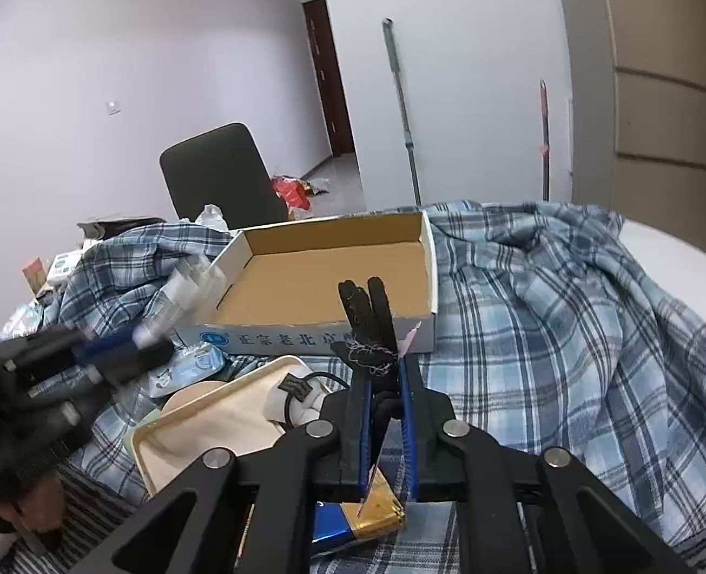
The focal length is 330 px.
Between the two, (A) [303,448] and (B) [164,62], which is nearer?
(A) [303,448]

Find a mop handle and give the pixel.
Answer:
[403,111]

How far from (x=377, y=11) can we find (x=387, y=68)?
10.40 inches

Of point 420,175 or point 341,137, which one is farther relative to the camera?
point 341,137

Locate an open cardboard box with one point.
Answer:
(337, 274)

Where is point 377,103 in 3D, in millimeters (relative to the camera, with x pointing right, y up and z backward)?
(93, 764, -1237)

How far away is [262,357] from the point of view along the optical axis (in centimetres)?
28.1

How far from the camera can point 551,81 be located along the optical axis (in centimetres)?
94.6

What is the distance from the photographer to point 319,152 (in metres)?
3.868

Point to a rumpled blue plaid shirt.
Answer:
(570, 323)

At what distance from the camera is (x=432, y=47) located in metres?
1.032

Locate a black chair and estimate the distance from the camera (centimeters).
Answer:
[218,177], 105.1 centimeters

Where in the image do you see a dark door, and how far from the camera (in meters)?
[326, 79], 3.587 meters

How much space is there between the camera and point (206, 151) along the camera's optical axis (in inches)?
39.07

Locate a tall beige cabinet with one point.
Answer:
[667, 79]

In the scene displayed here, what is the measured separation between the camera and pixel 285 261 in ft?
1.355

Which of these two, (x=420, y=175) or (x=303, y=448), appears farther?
(x=420, y=175)

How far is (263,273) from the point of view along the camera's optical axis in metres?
0.399

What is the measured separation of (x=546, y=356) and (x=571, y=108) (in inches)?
51.07

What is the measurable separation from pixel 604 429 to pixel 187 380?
0.305 metres

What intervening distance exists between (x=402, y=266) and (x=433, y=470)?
0.297 m

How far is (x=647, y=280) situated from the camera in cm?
19.8

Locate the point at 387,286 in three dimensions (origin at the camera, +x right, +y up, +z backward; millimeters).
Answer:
(35, 0, -333)
